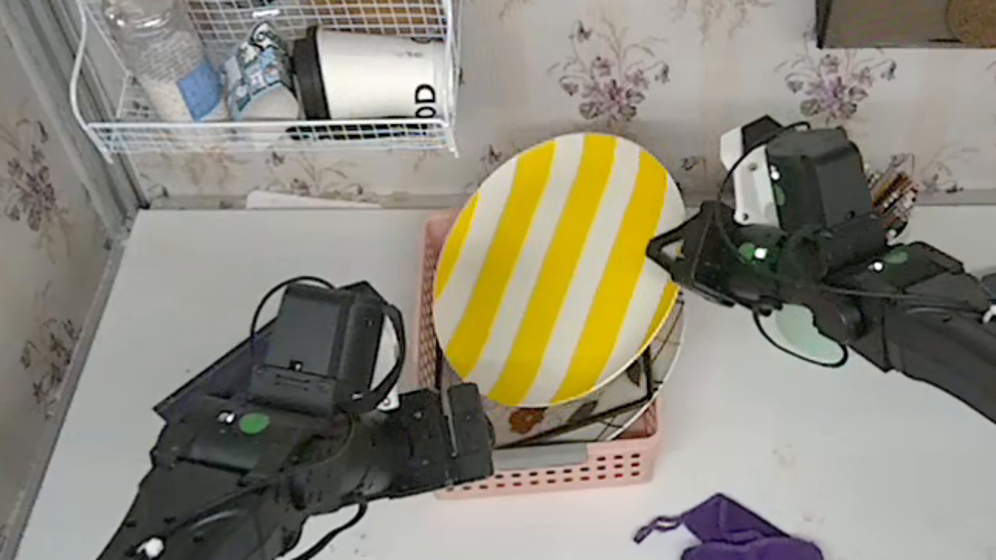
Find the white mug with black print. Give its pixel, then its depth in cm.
(335, 72), 95.3 cm
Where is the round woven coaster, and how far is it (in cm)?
(993, 3), 99.1 cm
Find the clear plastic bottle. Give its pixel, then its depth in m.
(151, 38), 0.876 m
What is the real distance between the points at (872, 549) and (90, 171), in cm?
88.3
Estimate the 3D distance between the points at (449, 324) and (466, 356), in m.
0.035
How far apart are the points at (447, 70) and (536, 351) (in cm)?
24.9
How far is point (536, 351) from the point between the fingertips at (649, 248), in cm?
13.1
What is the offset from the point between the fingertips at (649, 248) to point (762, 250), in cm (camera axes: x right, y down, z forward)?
8.1, 0.7, -11.5
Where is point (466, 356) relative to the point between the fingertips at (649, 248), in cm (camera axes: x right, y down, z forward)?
-16.0, 9.1, 5.1
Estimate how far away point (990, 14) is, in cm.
100.0
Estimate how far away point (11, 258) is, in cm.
106.7
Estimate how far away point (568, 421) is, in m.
0.974
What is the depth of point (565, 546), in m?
0.973
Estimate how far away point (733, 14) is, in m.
1.118
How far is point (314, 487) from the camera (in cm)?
59.3
